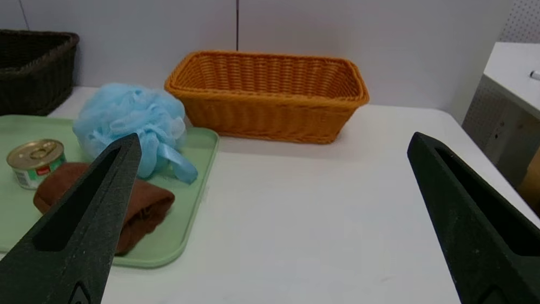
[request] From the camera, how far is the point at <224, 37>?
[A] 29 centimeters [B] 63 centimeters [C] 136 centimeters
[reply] B
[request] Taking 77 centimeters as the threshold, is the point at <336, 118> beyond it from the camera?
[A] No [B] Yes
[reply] A
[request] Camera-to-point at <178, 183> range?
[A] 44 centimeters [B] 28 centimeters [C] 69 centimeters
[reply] A
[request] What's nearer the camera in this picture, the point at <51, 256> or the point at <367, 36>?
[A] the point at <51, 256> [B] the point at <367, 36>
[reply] A
